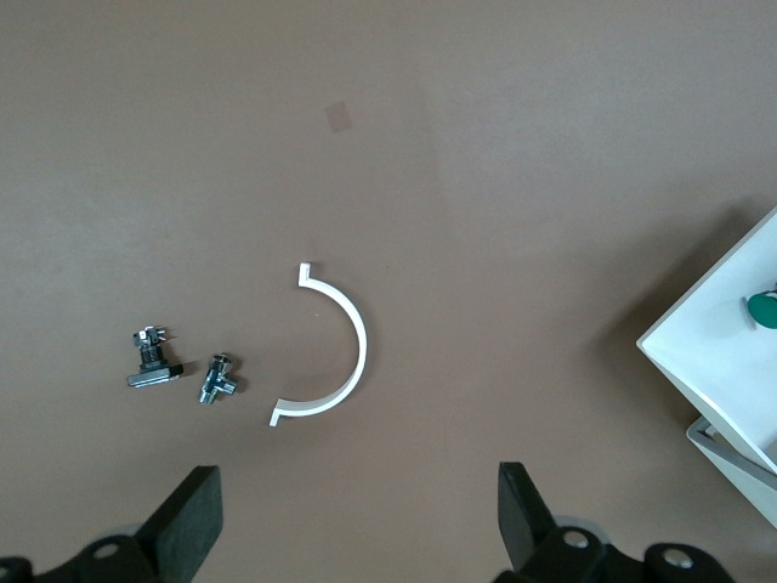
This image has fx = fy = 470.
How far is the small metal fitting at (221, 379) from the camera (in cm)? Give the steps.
Real span ≈ 5.1 cm
Opposite edges: (215, 399), (229, 358)
Apparent span = √((229 − 215)² + (399 − 358)²) = 43 px
Depth = focal length × real span ÷ apparent span = 470 × 5.1 ÷ 43 = 55.7 cm
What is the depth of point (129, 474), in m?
0.57
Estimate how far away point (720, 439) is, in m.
0.55
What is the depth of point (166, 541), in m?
0.12
